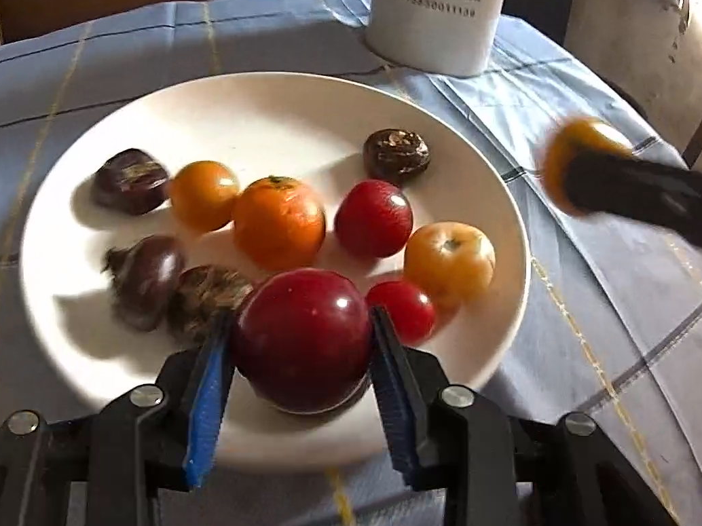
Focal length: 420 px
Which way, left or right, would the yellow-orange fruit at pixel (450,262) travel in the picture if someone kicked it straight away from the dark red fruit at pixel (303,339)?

right

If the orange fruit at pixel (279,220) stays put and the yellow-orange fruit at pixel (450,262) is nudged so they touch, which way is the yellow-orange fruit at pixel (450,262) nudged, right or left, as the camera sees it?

left

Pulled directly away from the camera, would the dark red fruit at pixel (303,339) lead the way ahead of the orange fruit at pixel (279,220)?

no

